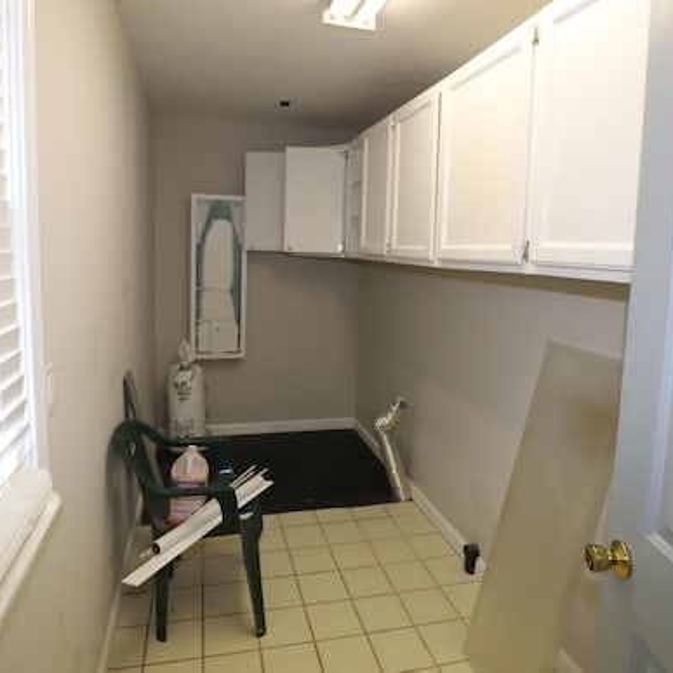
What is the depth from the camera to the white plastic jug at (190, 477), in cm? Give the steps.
Edges: (190, 445), (185, 521)
Real size across the line of sight ≈ 33.0 cm
Size in the image = √((190 − 185)² + (521 − 445)²) = 76 px
Focal length ≈ 500 px
Distance = focal length × real size ÷ size in the image = 500 × 33.0 ÷ 76 = 217.1 cm
